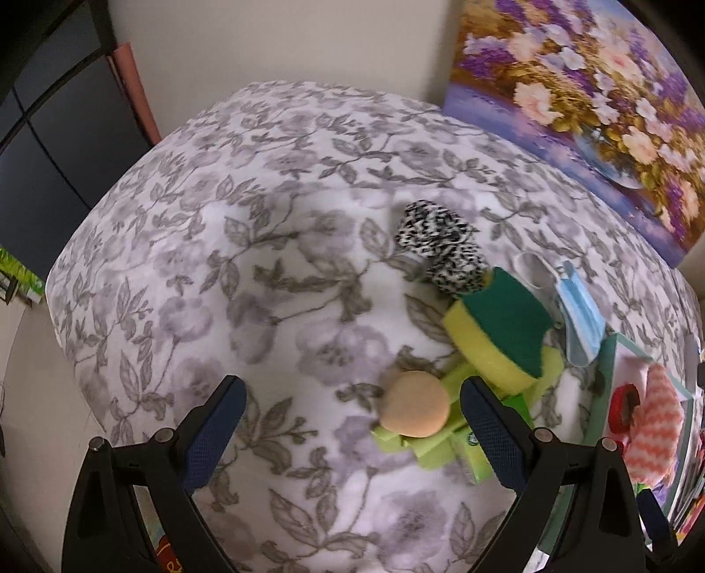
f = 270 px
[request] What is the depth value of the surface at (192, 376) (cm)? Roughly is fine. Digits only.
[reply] 20
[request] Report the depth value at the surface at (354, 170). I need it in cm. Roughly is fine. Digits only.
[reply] 30
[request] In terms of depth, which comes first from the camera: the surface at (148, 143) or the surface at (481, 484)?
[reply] surface at (481, 484)
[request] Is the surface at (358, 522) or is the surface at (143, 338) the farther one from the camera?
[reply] surface at (143, 338)
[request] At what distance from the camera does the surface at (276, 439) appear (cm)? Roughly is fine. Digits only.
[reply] 18
